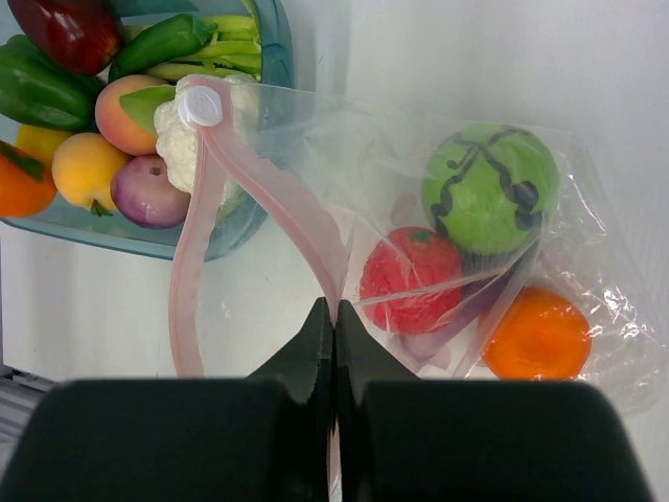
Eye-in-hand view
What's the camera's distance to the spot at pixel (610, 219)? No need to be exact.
The camera is 30 centimeters from the spot at pixel (610, 219).

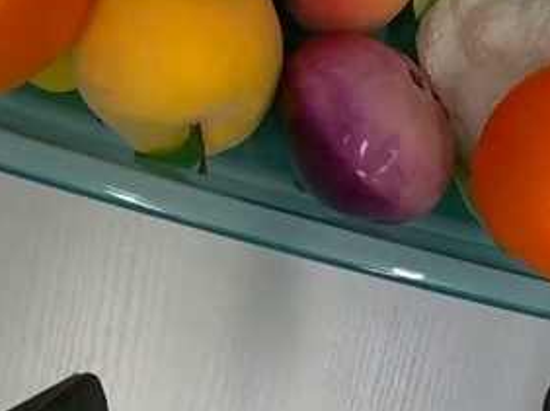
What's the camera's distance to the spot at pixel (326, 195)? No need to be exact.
The camera is 29 centimeters from the spot at pixel (326, 195).

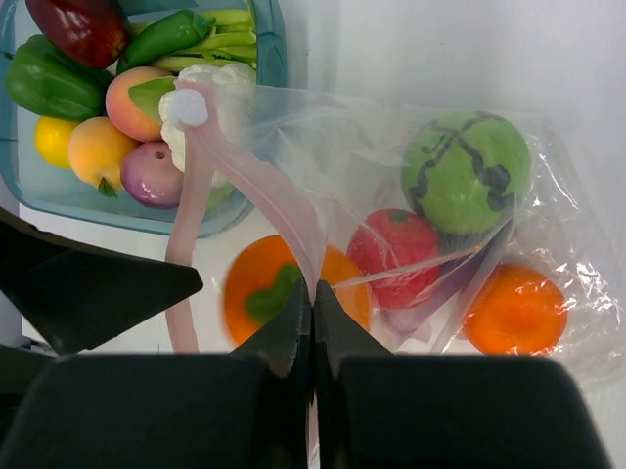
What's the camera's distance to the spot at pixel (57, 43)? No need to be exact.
The camera is 37 centimeters from the spot at pixel (57, 43).

